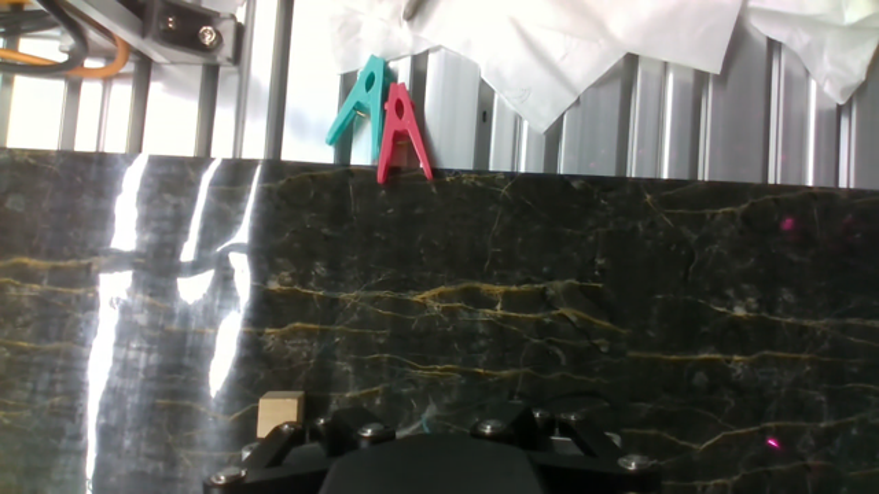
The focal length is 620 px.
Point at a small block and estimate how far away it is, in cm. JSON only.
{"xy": [282, 404], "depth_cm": 33.0}
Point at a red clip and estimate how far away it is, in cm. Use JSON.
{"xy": [401, 125], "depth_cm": 33.8}
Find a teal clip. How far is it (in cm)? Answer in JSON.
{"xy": [364, 102], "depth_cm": 34.1}
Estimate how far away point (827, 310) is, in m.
0.338
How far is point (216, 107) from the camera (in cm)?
35.6
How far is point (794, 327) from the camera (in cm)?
33.8
